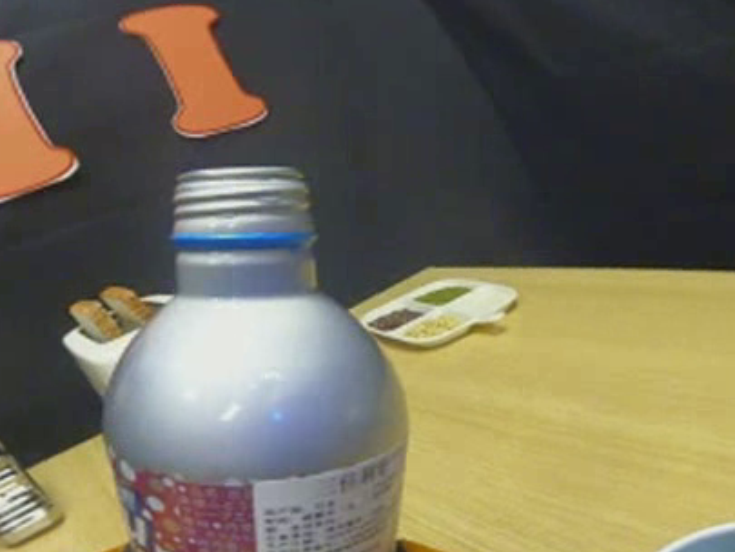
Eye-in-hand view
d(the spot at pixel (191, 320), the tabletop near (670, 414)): 31.1 centimeters.
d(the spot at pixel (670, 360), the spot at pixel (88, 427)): 59.1 centimeters.
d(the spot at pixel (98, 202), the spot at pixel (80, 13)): 26.8 centimeters.
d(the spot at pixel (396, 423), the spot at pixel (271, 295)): 3.6 centimeters.
